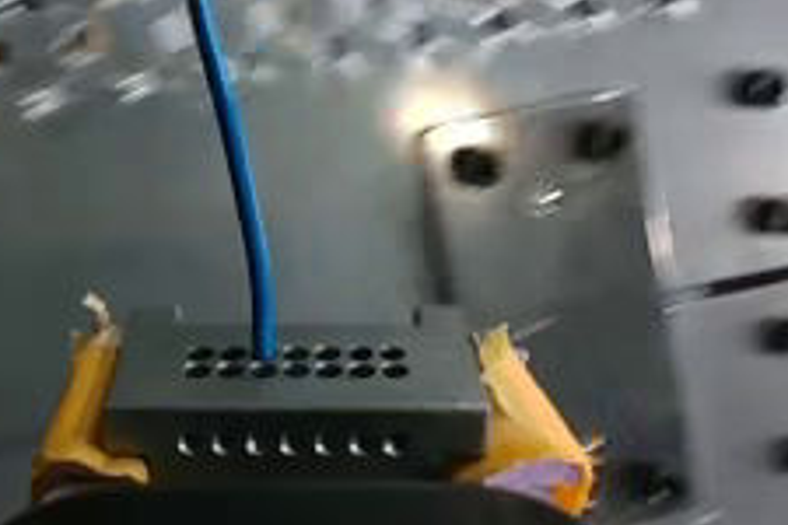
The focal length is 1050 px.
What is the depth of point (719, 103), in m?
0.243
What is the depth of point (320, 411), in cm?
11.1
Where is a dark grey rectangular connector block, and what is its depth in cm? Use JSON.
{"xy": [365, 407], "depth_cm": 11.1}
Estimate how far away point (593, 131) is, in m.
0.234
